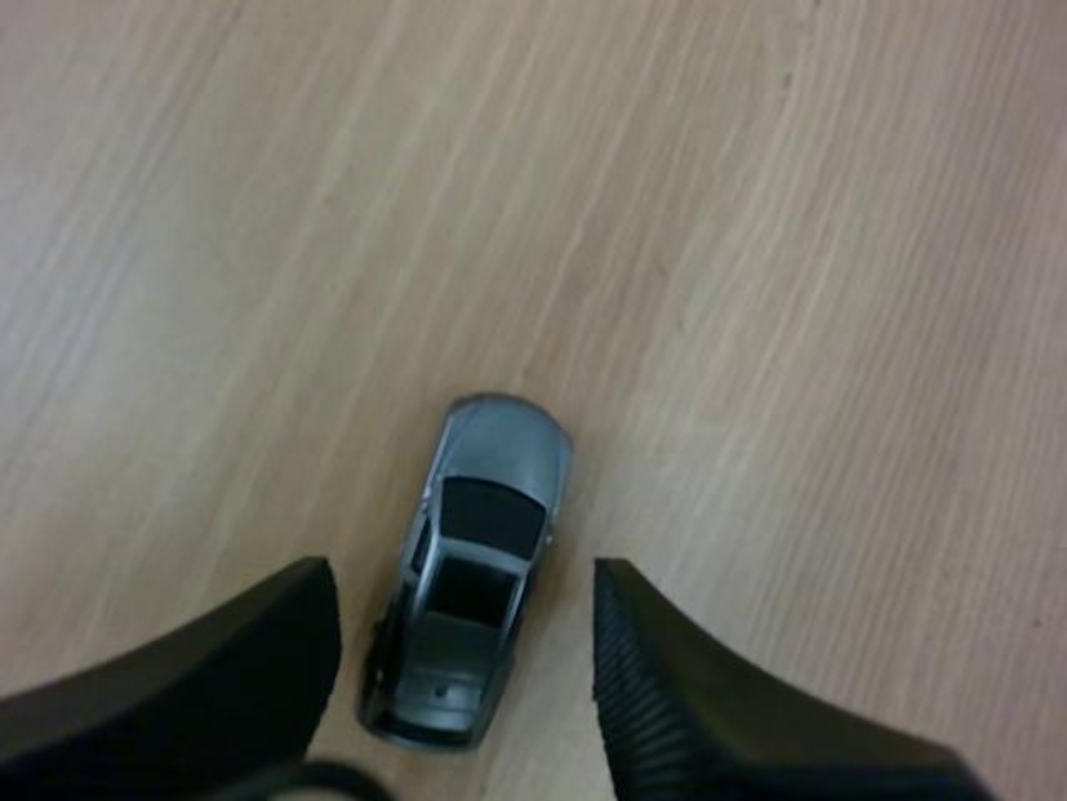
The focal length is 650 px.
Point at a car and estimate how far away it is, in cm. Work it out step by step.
Location: (442, 649)
Endpoints: (411, 746), (526, 401)
Size in pixels = √((526 − 411)² + (746 − 401)²) = 364 px
Real size ≈ 6.6 cm
Distance from the camera = focal length × real size ÷ size in pixels = 650 × 6.6 ÷ 364 = 11.8 cm
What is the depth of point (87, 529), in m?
0.123
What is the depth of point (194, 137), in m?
0.129
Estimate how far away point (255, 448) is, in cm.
12.9
